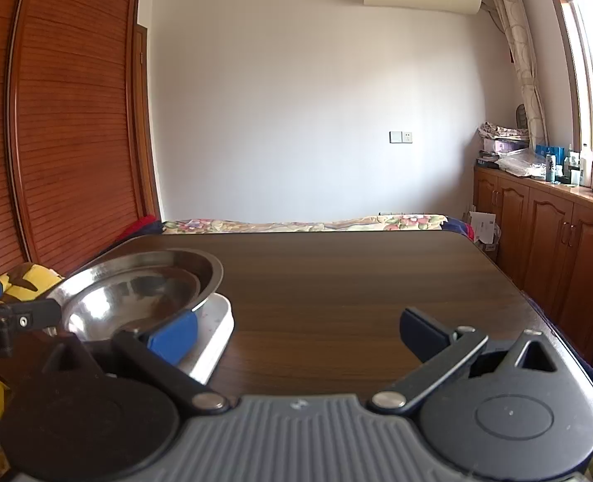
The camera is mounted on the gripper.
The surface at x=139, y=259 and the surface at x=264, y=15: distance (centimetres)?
228.5cm

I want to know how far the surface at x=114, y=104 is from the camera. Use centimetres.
109.7cm

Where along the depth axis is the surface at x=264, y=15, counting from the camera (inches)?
71.2in

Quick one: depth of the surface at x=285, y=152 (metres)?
2.135m

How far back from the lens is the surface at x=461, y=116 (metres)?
1.861m

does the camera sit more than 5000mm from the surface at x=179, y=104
no

